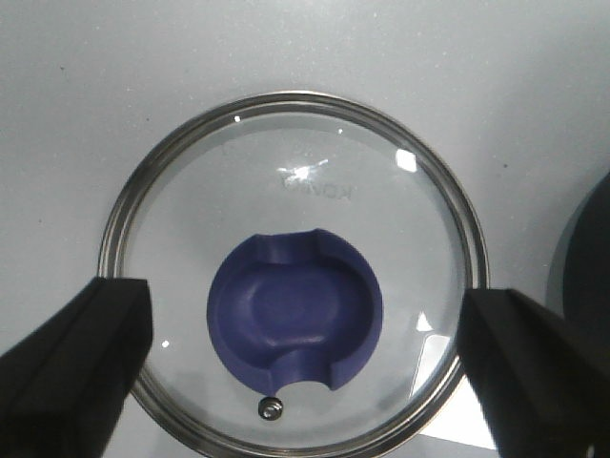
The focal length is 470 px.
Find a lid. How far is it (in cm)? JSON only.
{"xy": [291, 174], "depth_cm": 22.2}
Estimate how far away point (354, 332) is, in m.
0.170
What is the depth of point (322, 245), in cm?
16.6
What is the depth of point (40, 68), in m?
0.221
